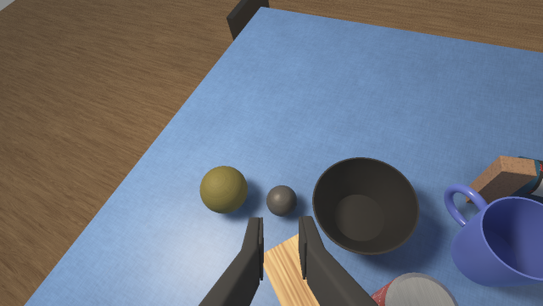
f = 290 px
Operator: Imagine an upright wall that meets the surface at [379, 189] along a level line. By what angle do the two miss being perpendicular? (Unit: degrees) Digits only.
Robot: 58
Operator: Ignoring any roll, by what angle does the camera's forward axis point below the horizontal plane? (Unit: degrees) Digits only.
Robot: 58
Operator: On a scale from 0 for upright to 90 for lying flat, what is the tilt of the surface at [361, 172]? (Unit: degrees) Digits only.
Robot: 25
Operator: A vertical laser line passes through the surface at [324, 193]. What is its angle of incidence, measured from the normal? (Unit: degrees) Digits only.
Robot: 65
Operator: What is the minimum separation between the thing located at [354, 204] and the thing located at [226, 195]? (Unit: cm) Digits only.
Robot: 10
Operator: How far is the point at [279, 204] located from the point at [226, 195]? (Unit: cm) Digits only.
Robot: 7
